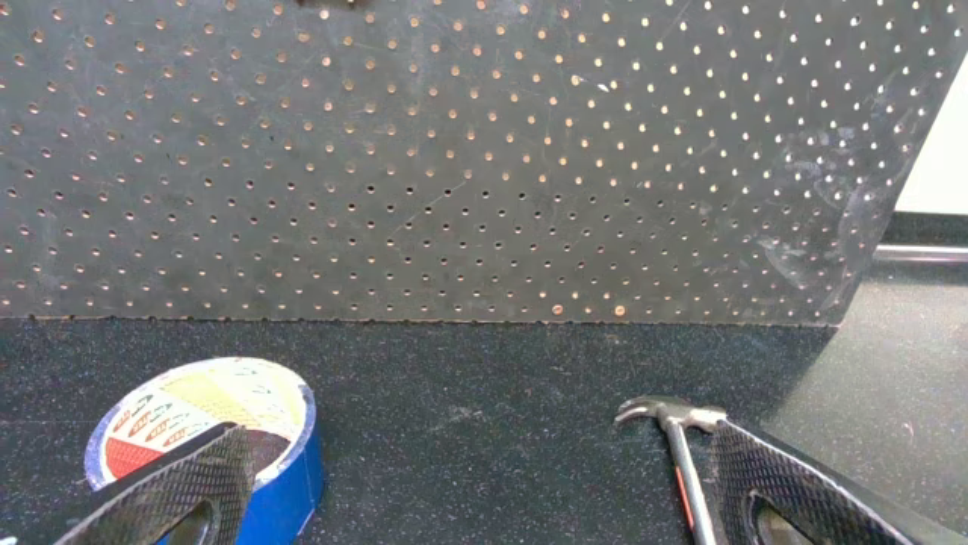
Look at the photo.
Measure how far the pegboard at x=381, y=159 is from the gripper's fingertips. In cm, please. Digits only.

25.2

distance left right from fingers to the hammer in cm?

right 11.7

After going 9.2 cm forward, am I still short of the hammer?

yes

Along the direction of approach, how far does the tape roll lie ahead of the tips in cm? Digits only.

12.3

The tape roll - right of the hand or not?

no

